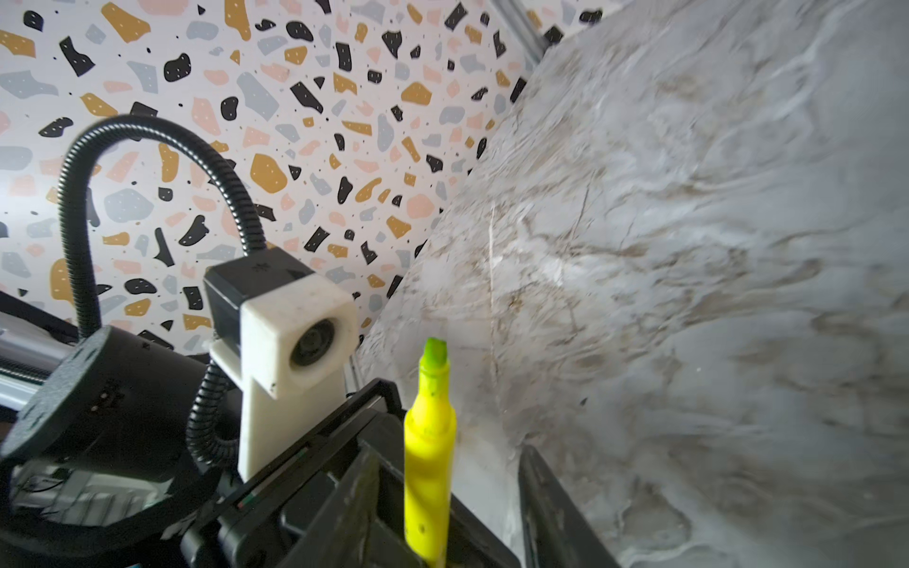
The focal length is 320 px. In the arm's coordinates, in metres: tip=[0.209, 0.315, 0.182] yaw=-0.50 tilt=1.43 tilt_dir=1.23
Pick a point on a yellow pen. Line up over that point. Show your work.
Yellow pen: at (431, 422)
Going straight down, the gripper lands at: (444, 463)
Offset right in the picture ≈ 0.013 m, ignoring height (the point only appears left of the landing spot because of the viewpoint)
Offset up in the picture ≈ 0.000 m
Picture right, in the arm's axes = (cos(yaw), sin(yaw)) = (cos(-0.50), sin(-0.50)) = (0.878, -0.479)
Picture up, in the arm's axes = (-sin(yaw), cos(yaw)) = (0.479, 0.878)
Move = offset right × picture right + offset up × picture up = 0.013 × (0.878, -0.479) + 0.000 × (0.479, 0.878) = (0.011, -0.006) m
Target = tip + move = (0.209, 0.315) + (0.011, -0.006) = (0.220, 0.309) m
Length of the move = √(0.011² + (-0.006)²) = 0.013 m
Lined up before moving (within 0.02 m)? 0.013 < 0.02, so yes
